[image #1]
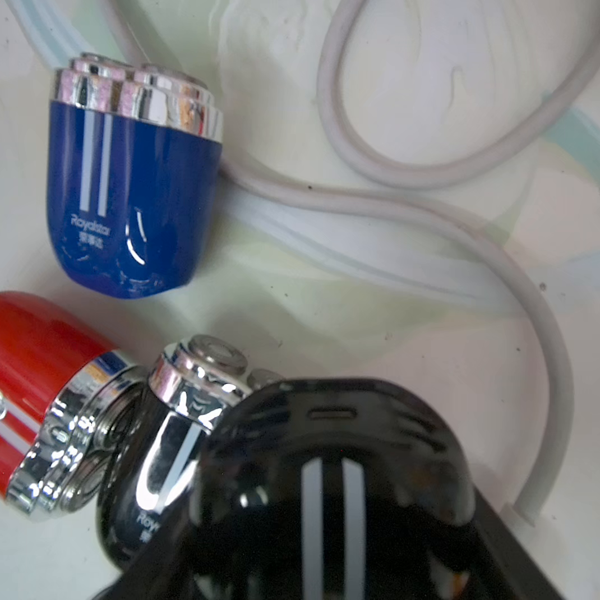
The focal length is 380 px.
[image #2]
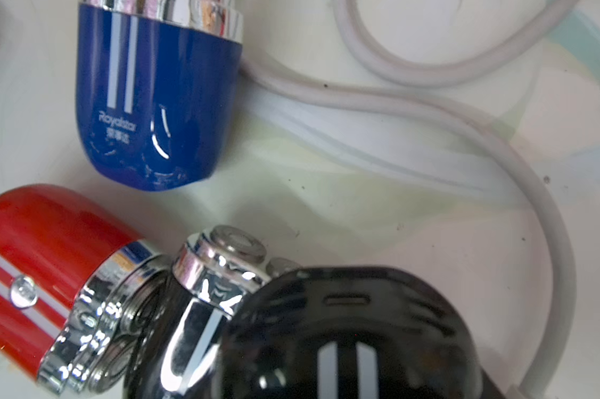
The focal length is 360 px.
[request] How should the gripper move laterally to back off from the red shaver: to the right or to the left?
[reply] right
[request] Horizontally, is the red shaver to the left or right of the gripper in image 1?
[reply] left
